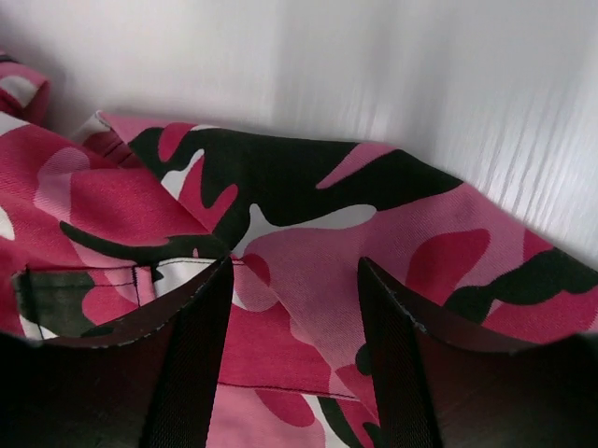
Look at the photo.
How far would I have to move to get from the spot at column 236, row 284 to the spot at column 213, row 100 in a straight line in centimeters? Just the number. -> 7.7
How far would I have to move to get from the spot at column 87, row 107 to the spot at column 322, row 98 in a straight line in centimeters? Just the number. -> 11.2
How far would I have to move to get from the spot at column 488, row 63 to the spot at column 4, row 159 in a straight line in centimeters? Just the number. -> 18.1
Which is the more distant of the spot at column 87, row 107 and the spot at column 416, row 312? -> spot at column 87, row 107
The spot at column 4, row 159 is how far from the camera in centimeters? Just the number. -> 14.1
